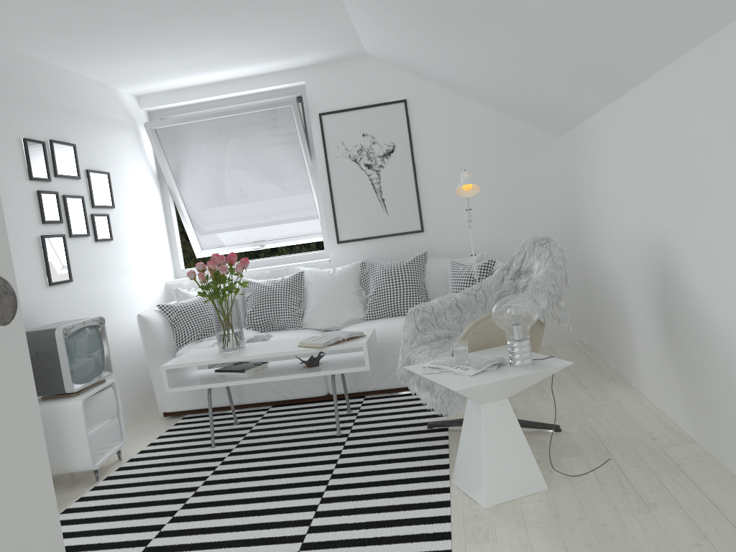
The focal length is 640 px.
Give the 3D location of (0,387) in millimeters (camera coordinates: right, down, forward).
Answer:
(-306, 93, 530)

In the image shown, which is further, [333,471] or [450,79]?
[450,79]

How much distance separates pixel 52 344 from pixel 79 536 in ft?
3.33

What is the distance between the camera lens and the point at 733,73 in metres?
2.06

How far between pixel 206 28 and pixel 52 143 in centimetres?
122

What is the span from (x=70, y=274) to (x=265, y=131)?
2.00 meters

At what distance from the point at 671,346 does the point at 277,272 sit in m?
3.25

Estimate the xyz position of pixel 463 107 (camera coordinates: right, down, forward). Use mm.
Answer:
(757, -1340, 5068)

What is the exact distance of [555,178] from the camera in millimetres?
5040

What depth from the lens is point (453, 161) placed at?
512 cm

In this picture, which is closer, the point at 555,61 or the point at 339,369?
the point at 555,61

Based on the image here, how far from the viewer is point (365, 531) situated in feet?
7.93

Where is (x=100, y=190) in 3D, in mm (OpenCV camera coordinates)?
(-1910, -608, 4547)

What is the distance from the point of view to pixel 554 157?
5.02 metres

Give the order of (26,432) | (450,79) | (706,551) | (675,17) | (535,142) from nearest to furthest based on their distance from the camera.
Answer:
1. (26,432)
2. (706,551)
3. (675,17)
4. (450,79)
5. (535,142)

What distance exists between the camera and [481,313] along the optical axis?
3.53 meters

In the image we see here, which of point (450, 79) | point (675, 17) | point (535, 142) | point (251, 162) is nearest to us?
point (675, 17)

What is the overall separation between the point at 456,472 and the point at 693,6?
76.3 inches

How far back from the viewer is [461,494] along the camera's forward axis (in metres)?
2.62

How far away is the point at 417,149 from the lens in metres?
5.14

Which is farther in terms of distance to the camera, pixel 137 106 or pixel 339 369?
pixel 137 106

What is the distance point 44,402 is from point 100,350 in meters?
0.42

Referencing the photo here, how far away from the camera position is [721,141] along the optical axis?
2.20m
